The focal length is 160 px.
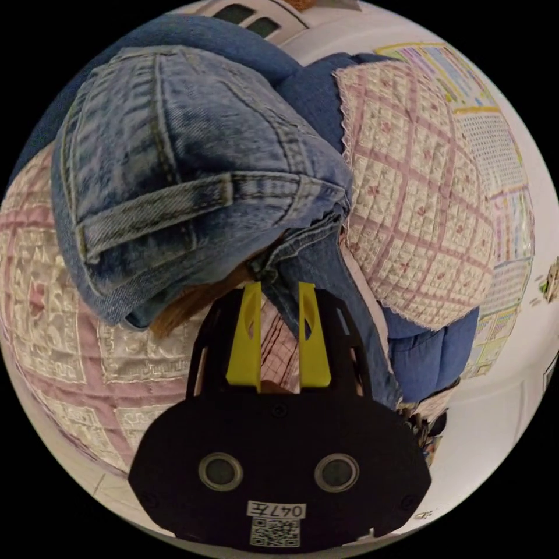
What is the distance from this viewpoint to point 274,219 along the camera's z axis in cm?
15.0

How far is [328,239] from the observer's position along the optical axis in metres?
0.452

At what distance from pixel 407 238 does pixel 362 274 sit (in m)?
0.262

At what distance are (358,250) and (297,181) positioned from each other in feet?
2.029

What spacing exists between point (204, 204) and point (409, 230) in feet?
2.346

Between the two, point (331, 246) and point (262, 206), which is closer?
point (262, 206)

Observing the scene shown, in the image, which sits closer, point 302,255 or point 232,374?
point 232,374

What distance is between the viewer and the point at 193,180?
0.267 feet

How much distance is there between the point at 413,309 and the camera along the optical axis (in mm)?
702

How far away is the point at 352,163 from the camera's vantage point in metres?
0.443

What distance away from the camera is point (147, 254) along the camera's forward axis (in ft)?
0.279

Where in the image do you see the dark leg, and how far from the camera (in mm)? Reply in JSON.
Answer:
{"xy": [370, 335], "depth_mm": 714}

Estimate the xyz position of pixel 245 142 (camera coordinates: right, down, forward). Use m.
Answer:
(-0.027, -0.104, 0.091)

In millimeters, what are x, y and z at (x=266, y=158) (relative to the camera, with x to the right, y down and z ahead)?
(-12, -100, 107)

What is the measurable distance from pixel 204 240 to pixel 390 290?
0.836m

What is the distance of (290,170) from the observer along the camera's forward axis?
0.125 m

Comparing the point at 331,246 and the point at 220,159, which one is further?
the point at 331,246

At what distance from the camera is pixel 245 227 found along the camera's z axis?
13.8cm
